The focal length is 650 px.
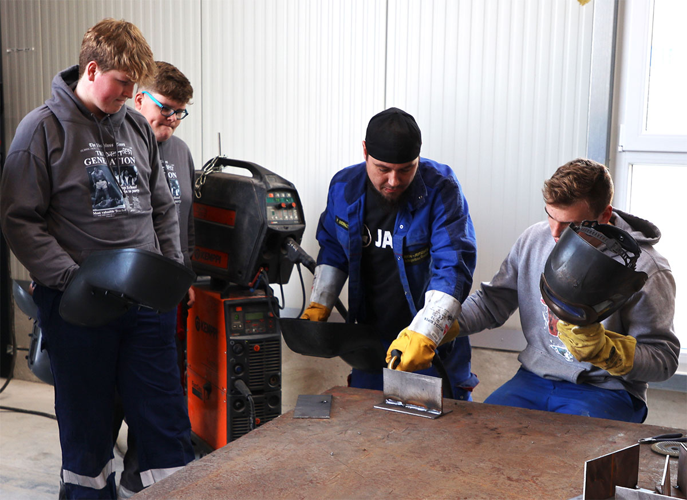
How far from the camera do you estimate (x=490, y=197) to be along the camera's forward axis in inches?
106

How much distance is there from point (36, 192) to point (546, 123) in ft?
6.07

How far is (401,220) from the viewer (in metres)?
2.03

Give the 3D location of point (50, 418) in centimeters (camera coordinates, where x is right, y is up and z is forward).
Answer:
(-146, -84, 326)

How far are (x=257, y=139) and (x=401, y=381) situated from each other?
176 cm

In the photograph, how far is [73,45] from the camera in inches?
133

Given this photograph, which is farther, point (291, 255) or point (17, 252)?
point (291, 255)

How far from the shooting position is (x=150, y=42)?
3.22 meters

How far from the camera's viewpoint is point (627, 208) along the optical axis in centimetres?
258

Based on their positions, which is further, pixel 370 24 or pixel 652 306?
pixel 370 24

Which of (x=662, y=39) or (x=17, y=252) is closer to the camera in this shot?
(x=17, y=252)

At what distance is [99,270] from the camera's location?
1.67 m

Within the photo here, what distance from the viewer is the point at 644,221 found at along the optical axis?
1.88 meters

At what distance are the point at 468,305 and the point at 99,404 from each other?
1178 mm

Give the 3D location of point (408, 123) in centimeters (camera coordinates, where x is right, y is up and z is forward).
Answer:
(19, 37, 191)

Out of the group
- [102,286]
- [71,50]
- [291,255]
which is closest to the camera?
[102,286]

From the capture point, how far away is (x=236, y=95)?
121 inches

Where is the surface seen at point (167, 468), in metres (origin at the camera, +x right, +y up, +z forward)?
(-0.56, -0.69, 2.07)

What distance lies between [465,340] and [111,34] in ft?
4.83

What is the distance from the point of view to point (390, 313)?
218 cm

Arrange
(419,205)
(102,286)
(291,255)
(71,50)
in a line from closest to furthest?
(102,286)
(419,205)
(291,255)
(71,50)

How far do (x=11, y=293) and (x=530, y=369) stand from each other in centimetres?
302

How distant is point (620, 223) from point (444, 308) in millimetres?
568
